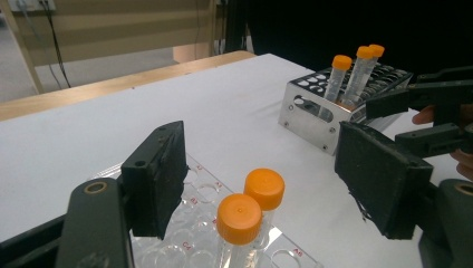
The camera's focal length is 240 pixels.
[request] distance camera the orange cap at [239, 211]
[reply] 0.109 m
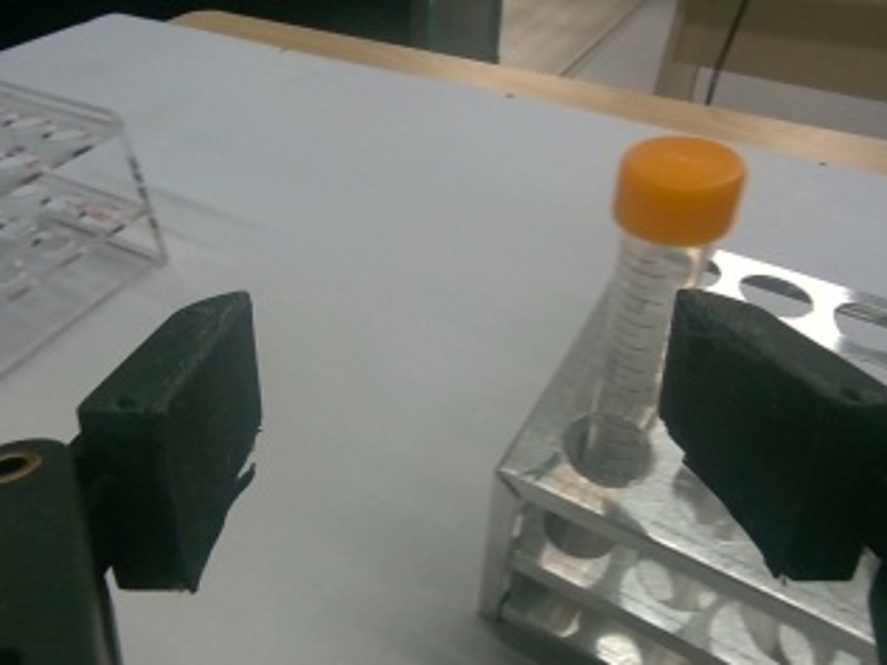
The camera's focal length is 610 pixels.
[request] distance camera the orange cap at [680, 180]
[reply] 0.101 m
